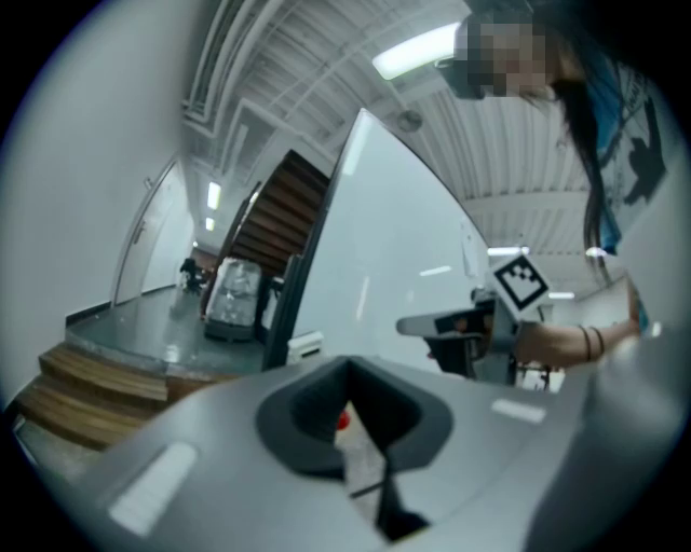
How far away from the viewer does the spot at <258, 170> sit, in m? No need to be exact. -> around 1.99 m
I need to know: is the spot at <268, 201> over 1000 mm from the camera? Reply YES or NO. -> YES
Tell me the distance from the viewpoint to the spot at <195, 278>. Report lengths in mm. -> around 2810 mm
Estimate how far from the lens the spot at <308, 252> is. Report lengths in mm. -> around 263 mm
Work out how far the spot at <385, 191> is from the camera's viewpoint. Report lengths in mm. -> around 376 mm
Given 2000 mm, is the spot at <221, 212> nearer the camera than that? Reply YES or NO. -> NO
